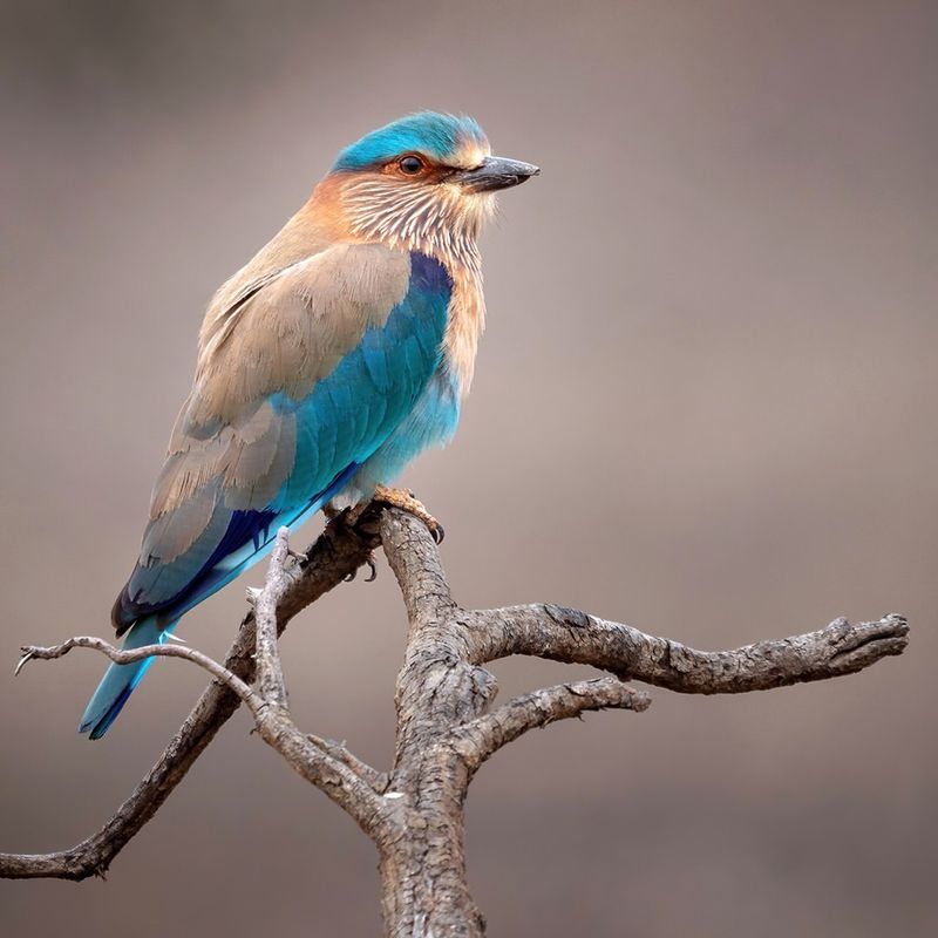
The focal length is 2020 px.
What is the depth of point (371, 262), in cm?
79.5
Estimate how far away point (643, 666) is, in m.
0.655
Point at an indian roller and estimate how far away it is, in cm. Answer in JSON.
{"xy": [318, 369], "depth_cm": 78.2}
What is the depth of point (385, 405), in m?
0.783
